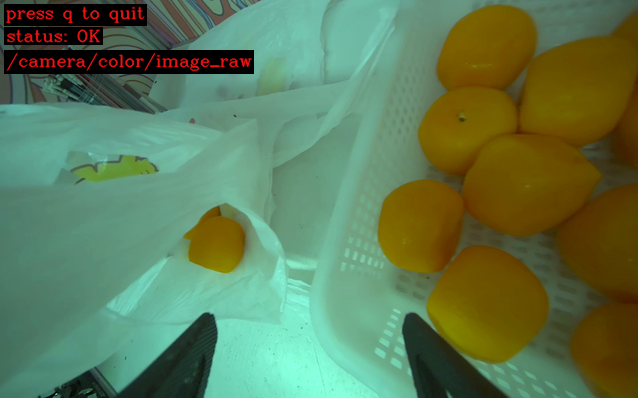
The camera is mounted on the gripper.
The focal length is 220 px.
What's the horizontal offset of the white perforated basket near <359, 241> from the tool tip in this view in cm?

right by 4

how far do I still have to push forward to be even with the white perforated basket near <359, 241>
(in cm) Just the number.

9

